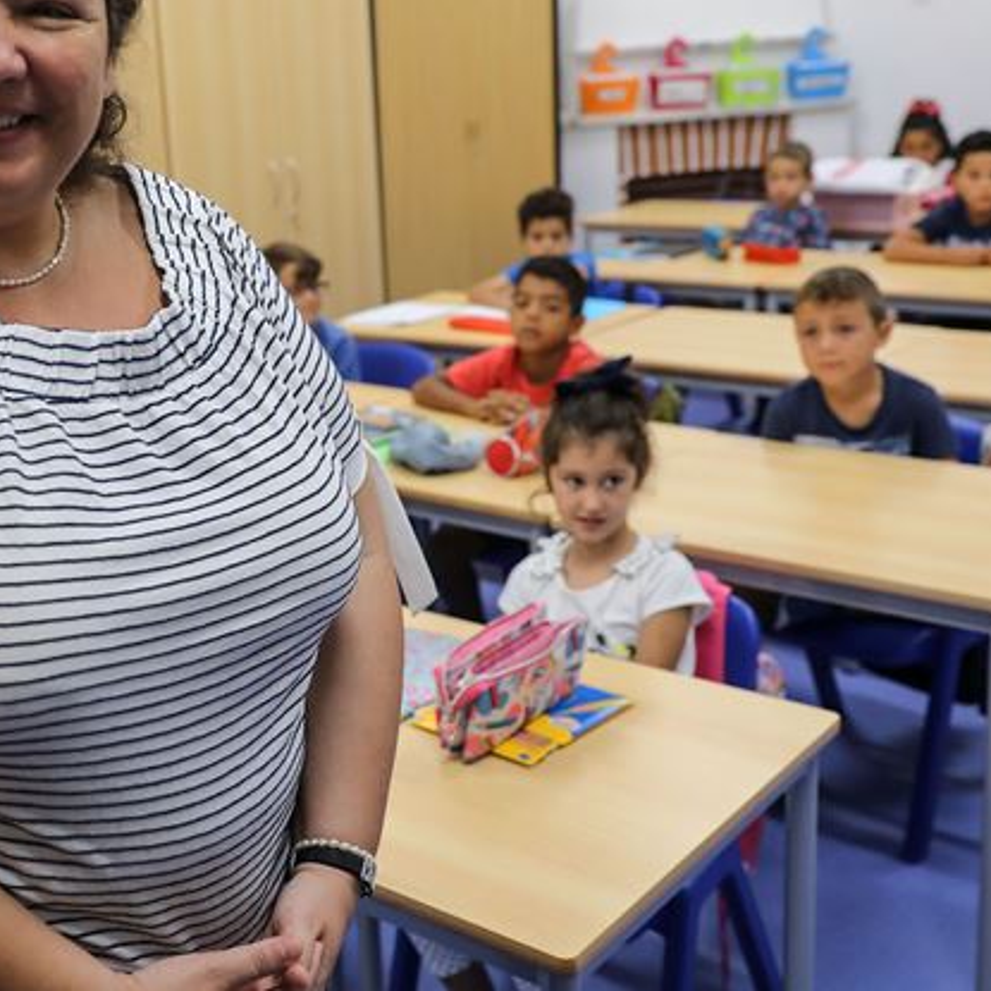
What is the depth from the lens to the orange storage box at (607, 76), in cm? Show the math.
Edge pixels: (608, 42), (608, 117)
Physical size across the view ≈ 34.3 cm
Apparent size = 117 - 42 = 75 px
Focal length ≈ 1550 px
Distance = focal length * physical size / apparent size = 1550 * 34.3 / 75 = 708.9 cm
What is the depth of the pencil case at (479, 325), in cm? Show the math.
Edge pixels: (447, 321), (509, 326)
Physical size across the view ≈ 17.8 cm
Apparent size = sqrt((509 - 447)^2 + (326 - 321)^2) = 62 px
Distance = focal length * physical size / apparent size = 1550 * 17.8 / 62 = 445.0 cm
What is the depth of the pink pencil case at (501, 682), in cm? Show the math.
Edge pixels: (438, 729), (583, 623)
Physical size across the view ≈ 21.8 cm
Apparent size = sqrt((583 - 438)^2 + (729 - 623)^2) = 180 px
Distance = focal length * physical size / apparent size = 1550 * 21.8 / 180 = 187.7 cm
